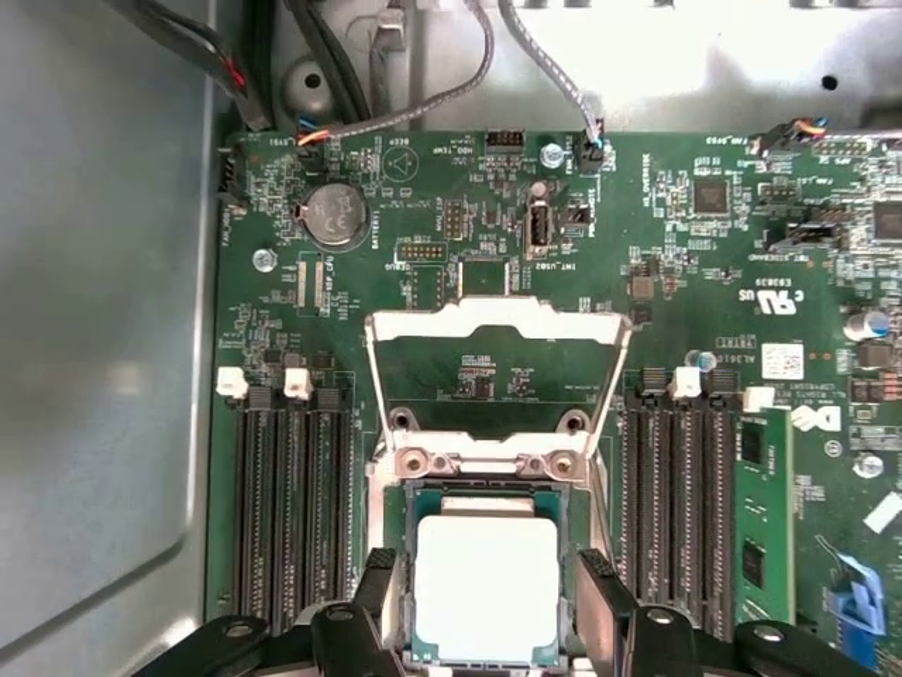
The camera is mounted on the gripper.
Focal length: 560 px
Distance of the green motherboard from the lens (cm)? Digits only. 18
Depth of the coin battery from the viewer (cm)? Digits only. 18
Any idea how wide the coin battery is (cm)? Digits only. 2
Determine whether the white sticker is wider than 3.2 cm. No.
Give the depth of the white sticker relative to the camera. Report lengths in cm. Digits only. 18
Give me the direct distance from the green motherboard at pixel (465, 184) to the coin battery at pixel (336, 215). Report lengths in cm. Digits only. 4
